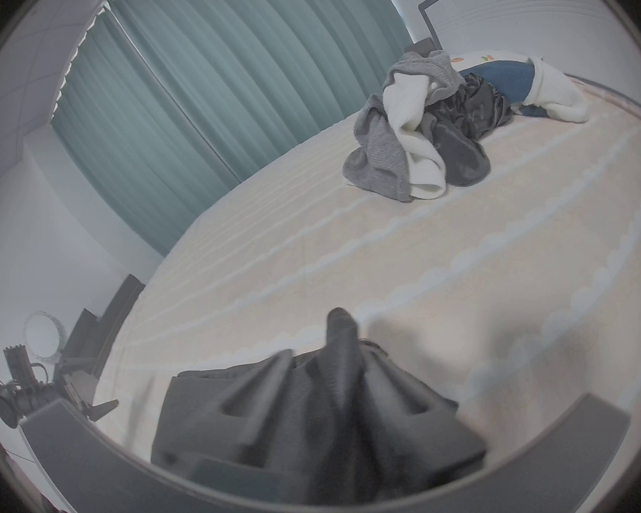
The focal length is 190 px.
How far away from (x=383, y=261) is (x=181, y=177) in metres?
1.94

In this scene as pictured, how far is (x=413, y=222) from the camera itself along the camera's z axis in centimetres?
17.6

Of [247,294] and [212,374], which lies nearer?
[212,374]

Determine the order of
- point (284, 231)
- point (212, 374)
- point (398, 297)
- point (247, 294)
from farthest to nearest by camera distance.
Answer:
point (284, 231) → point (247, 294) → point (212, 374) → point (398, 297)

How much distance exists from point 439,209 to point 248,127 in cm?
152.0

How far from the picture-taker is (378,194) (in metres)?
0.24

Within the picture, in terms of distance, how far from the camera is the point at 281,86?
1.01 meters

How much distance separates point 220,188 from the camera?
1.51 meters

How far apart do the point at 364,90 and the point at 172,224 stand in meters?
2.18

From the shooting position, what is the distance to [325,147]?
584 millimetres

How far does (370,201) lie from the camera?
0.777 feet

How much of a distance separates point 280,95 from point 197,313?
1.44m

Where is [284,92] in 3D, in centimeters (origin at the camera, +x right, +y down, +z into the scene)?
(-25.1, -112.7, 104.1)

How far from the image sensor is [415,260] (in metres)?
0.15

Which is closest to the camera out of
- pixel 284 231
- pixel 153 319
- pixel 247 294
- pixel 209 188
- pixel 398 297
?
pixel 398 297

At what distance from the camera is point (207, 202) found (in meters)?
1.59

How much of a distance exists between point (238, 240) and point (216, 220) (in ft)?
1.40

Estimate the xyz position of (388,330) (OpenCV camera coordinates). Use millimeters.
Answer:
(48, 52, 125)

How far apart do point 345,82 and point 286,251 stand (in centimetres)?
140.3

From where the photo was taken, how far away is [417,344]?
109 mm

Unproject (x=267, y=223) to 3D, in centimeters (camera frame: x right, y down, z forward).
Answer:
(-10.8, -6.8, 37.7)

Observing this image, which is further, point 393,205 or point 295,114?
point 295,114

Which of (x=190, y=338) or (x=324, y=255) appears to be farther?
(x=190, y=338)
